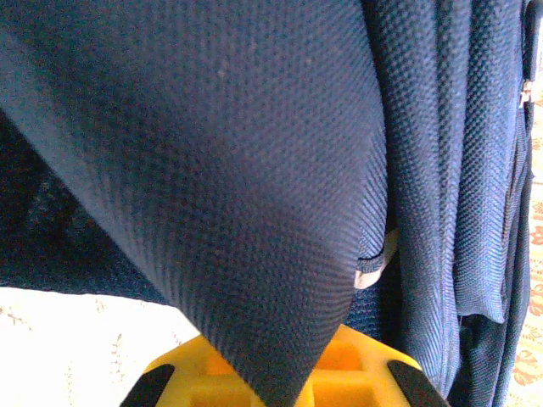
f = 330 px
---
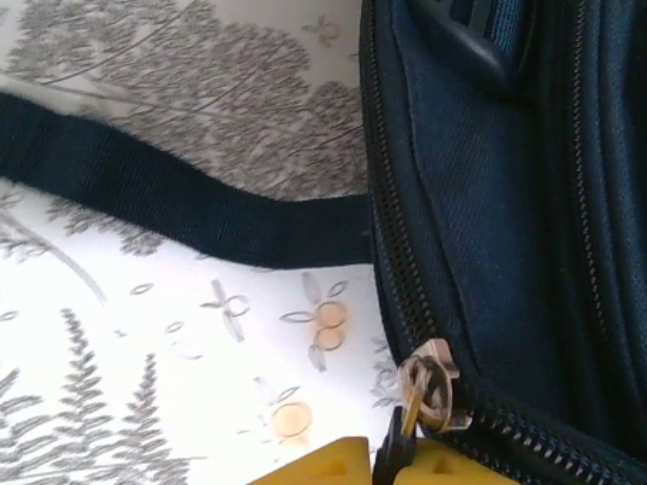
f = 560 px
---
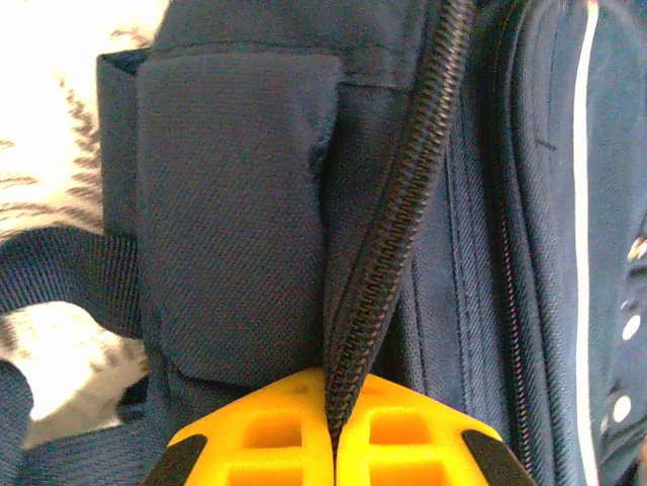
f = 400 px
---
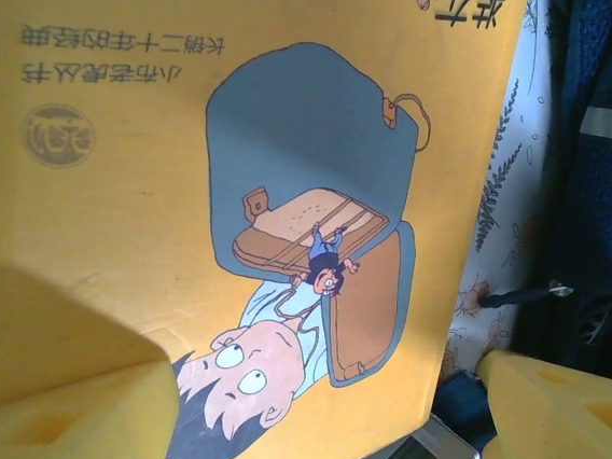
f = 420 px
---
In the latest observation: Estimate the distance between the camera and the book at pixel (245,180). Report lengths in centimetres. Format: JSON {"answer_cm": 9.0}
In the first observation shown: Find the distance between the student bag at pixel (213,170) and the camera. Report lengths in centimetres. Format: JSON {"answer_cm": 5.1}
